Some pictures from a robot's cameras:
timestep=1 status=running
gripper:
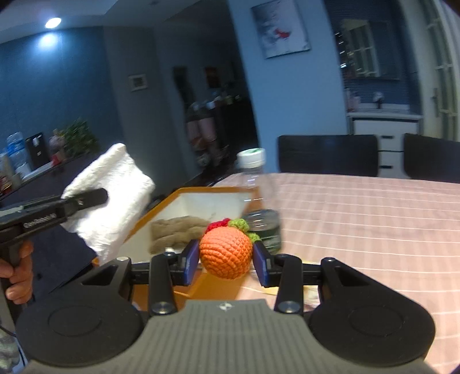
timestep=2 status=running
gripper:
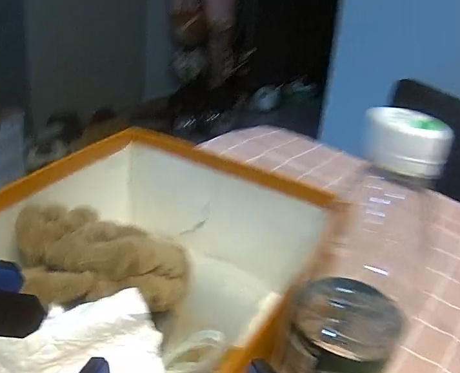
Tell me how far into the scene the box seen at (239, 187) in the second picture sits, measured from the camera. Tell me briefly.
15.7 in or so.
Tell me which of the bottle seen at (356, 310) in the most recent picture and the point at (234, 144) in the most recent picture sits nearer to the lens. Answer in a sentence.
The bottle seen at (356, 310) in the most recent picture is the nearer one.
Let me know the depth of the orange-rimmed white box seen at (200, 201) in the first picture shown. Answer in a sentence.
I'd say 20.7 in.
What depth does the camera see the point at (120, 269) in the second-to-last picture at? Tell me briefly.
Roughly 3.1 in.
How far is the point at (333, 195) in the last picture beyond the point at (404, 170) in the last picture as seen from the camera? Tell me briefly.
Just about 6.9 in.
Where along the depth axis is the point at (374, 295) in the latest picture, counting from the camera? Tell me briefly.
Maybe 7.9 in.
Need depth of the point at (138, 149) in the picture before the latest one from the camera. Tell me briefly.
Close to 88.3 in.
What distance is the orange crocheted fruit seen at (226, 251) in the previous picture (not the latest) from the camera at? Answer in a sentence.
That's 4.9 in.
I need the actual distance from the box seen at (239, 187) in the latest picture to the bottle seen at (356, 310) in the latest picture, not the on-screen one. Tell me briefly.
Around 8.0 in.
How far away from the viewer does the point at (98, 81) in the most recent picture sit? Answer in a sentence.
It's about 99.3 in away.
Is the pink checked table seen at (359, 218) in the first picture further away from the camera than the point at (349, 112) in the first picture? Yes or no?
no
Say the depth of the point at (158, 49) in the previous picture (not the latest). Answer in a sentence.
I'd say 88.7 in.
